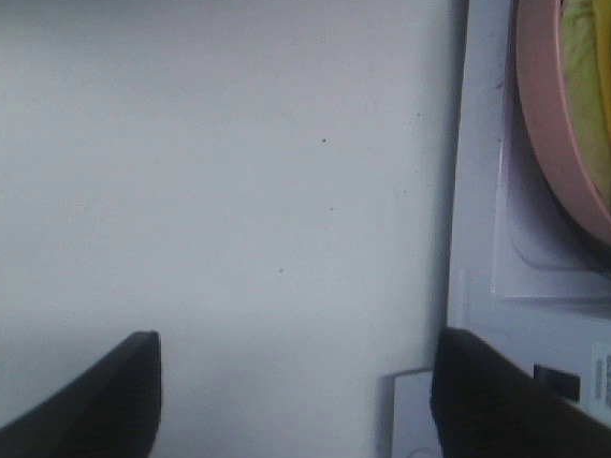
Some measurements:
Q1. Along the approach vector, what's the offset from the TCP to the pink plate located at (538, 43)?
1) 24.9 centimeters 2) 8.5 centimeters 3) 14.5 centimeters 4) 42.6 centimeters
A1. 3)

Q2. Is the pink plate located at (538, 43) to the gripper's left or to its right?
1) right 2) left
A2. 1)

